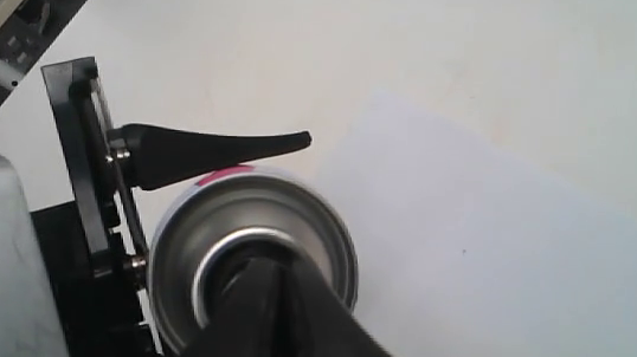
The paper at column 507, row 286 sits 17.7 cm from the gripper's fingertips.
